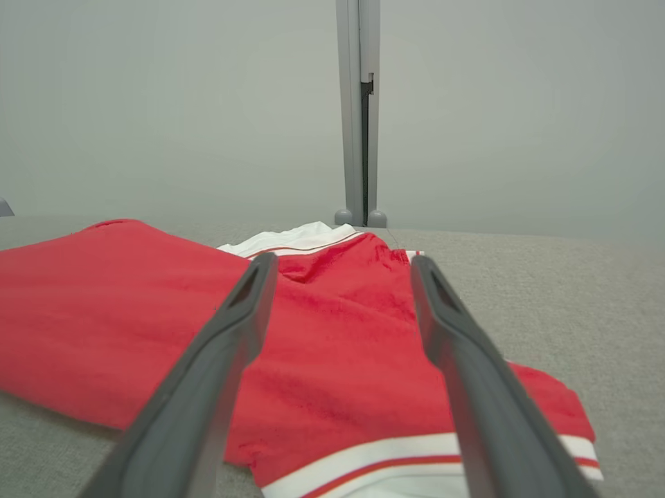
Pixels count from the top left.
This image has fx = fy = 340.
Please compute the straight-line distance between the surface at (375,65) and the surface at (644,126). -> I'd say 445 mm.
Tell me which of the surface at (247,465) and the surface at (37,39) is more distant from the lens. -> The surface at (37,39) is farther.
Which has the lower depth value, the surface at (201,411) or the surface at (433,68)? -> The surface at (201,411) sits closer.
